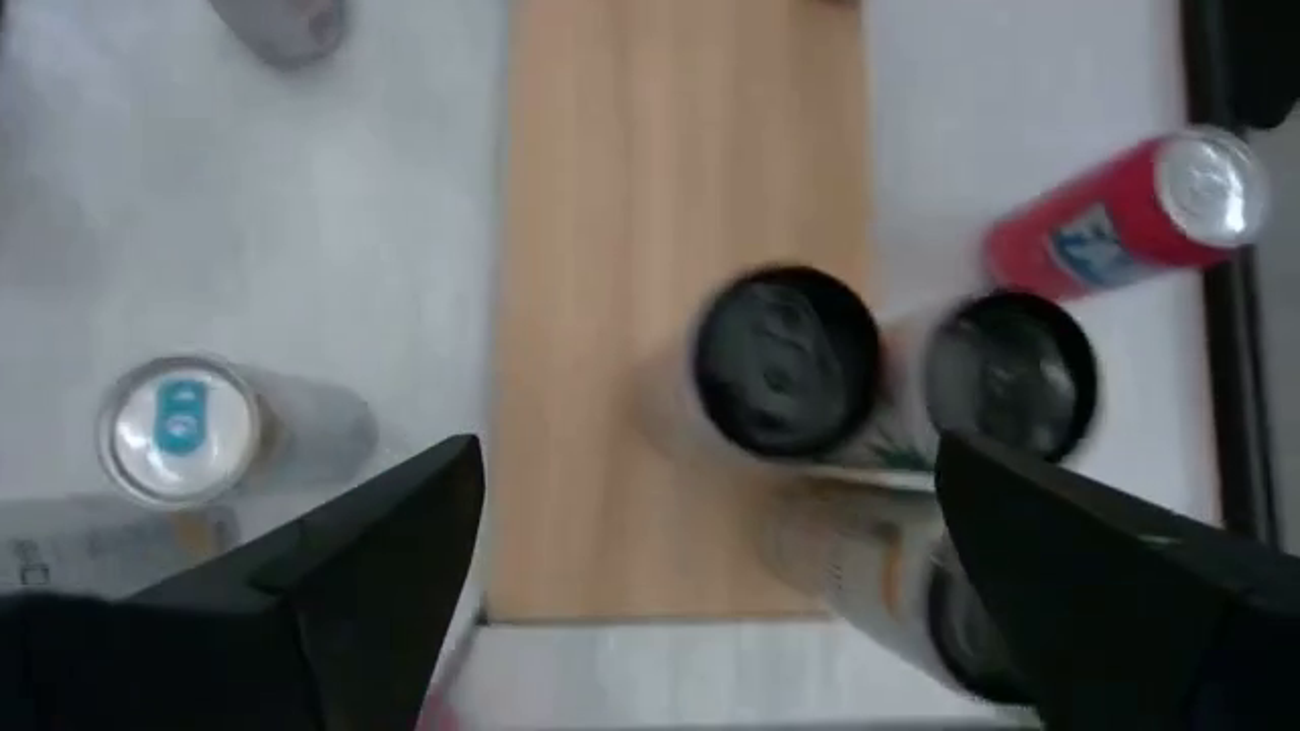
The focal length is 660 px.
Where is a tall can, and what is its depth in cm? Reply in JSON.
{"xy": [1158, 214], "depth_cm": 29.0}
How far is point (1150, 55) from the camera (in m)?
0.44
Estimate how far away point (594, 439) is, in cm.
32.2
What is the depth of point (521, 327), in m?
0.32
